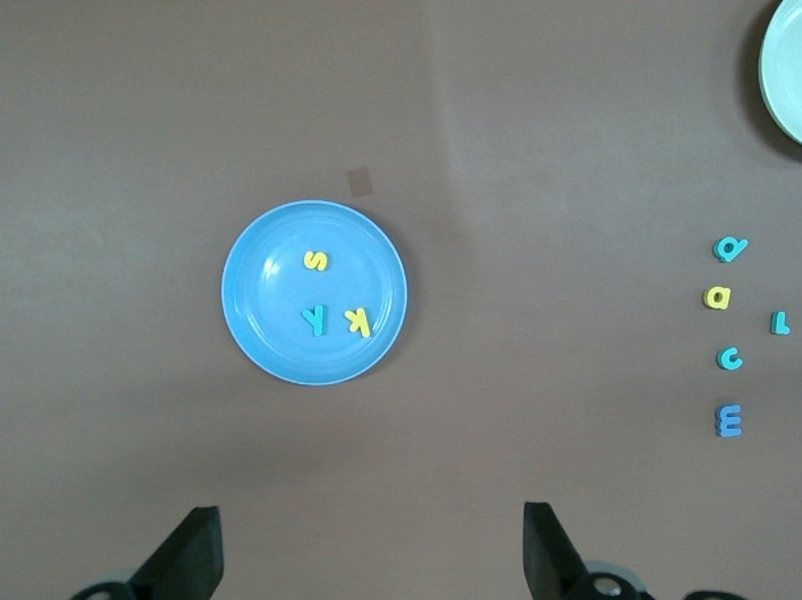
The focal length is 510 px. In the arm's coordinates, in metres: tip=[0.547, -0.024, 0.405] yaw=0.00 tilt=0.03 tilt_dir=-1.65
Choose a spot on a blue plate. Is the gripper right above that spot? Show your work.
Blue plate: at (275, 286)
Going straight down, the gripper lands at: (398, 336)
Gap right in the picture ≈ -0.134 m
Gap up in the picture ≈ 0.057 m
Picture right, in the arm's axes = (cos(yaw), sin(yaw)) = (cos(0.00), sin(0.00)) = (1.000, 0.000)
Picture up, in the arm's axes = (-sin(yaw), cos(yaw)) = (0.000, 1.000)
Move = gap right · picture right + gap up · picture up = -0.134 · (1.000, 0.000) + 0.057 · (0.000, 1.000) = (-0.134, 0.057) m
New position = tip + move = (0.547, -0.024) + (-0.134, 0.057) = (0.413, 0.033) m
Length of the move = √((-0.134)² + 0.057²) = 0.146 m
Lined up (within 0.02 m)? 0.146 ≥ 0.02, so no
